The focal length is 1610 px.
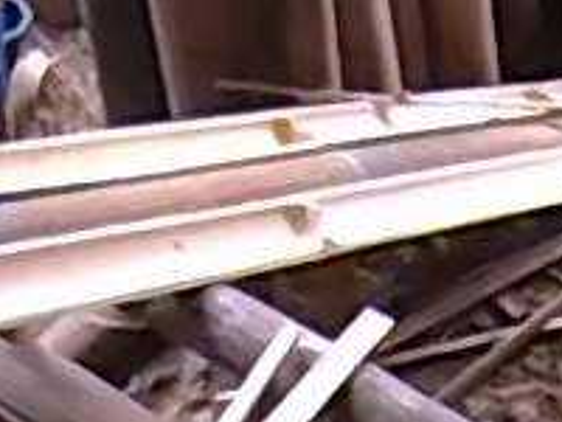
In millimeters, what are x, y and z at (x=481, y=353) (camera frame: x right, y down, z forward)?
(219, 155, 1740)

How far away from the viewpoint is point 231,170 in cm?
133.1

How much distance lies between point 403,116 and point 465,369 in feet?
0.98

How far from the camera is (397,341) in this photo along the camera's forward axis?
68.11 inches

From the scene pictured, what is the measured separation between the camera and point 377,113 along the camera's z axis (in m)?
1.60

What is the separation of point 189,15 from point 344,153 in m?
0.22

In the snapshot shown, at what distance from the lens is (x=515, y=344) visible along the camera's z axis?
1.75m

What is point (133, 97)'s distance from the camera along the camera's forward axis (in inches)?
64.19

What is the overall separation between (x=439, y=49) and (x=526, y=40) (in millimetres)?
235

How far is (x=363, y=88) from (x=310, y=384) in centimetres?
54.6

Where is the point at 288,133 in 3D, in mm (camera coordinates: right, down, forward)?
(7, -70, 1467)

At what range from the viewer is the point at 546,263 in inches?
71.23

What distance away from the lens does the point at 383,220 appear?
4.497ft

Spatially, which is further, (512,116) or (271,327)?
(512,116)

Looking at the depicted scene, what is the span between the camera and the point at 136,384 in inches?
67.06

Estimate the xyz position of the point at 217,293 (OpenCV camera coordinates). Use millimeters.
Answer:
(-47, 62, 1199)

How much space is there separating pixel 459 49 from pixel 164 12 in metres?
0.41

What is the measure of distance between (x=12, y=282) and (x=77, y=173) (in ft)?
0.54

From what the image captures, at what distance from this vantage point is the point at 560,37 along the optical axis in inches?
79.04
